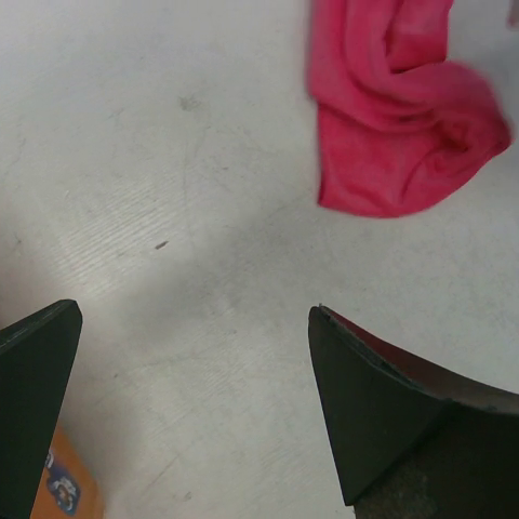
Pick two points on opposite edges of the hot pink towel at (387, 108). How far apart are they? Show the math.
Actual size ≈ 16.8 cm
Opposite edges: (319, 108), (498, 108)
Apparent size = 498 - 319 = 179 px
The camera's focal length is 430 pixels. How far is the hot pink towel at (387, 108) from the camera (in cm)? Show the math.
Depth = focal length × actual size / apparent size = 430 × 16.8 / 179 = 40.4 cm
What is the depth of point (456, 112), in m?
0.38
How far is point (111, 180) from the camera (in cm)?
37.6
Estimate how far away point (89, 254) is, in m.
0.38
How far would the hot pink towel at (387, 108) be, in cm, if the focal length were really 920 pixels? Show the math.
Depth = focal length × actual size / apparent size = 920 × 16.8 / 179 = 86.3 cm
